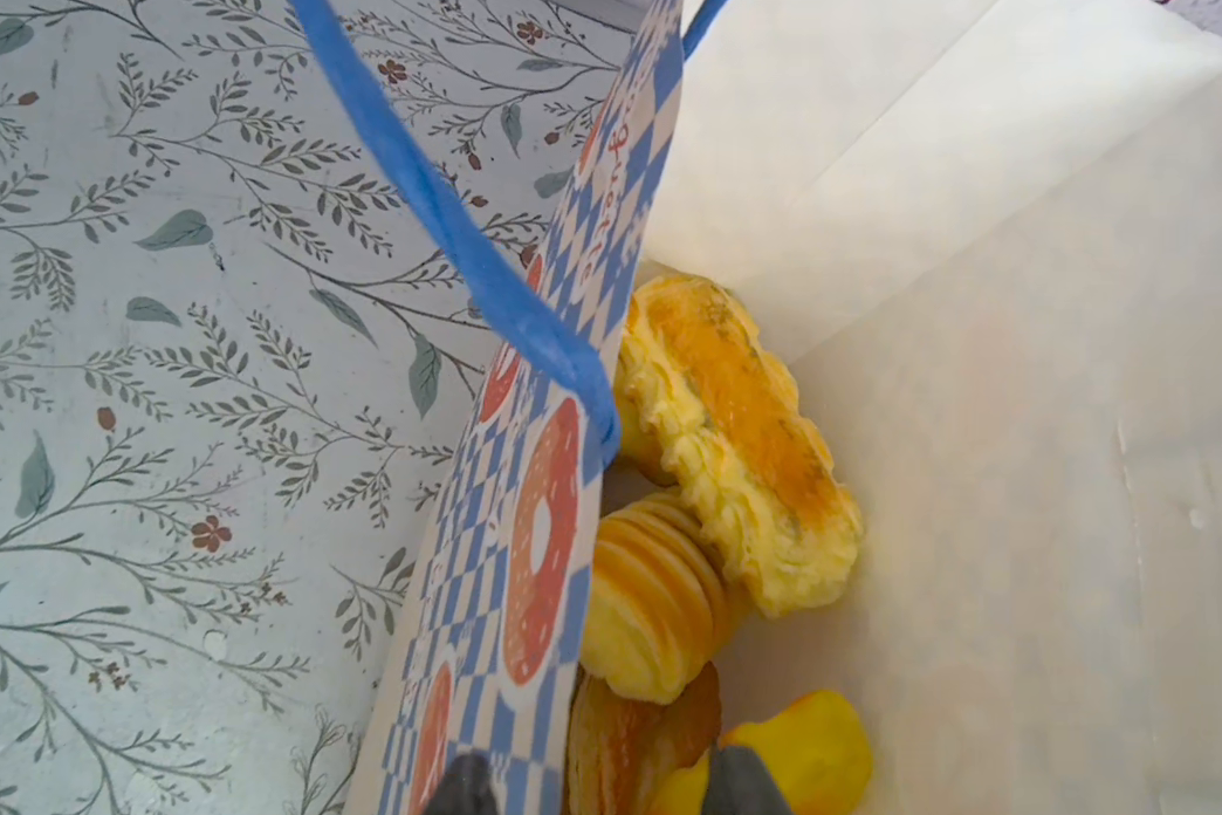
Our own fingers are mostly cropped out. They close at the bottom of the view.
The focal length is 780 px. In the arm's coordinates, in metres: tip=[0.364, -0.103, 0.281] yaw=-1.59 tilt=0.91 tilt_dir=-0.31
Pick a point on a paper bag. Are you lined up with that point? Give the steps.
Paper bag: pixel (955, 155)
Spot straight below the gripper: (441, 748)
Offset right in the picture ≈ 0.147 m
Offset up in the picture ≈ 0.165 m
Picture right, in the arm's axes = (cos(yaw), sin(yaw)) = (cos(-1.59), sin(-1.59)) = (-0.019, -1.000)
Picture up, in the arm's axes = (-sin(yaw), cos(yaw)) = (1.000, -0.019)
Move = offset right * picture right + offset up * picture up = 0.147 * (-0.019, -1.000) + 0.165 * (1.000, -0.019) = (0.162, -0.150) m
Goal = tip + move = (0.364, -0.103) + (0.162, -0.150) = (0.526, -0.253) m
Distance to move = sqrt(0.162^2 + (-0.150)^2) = 0.221 m
Lined up (within 0.02 m)? 0.221 >= 0.02, so no
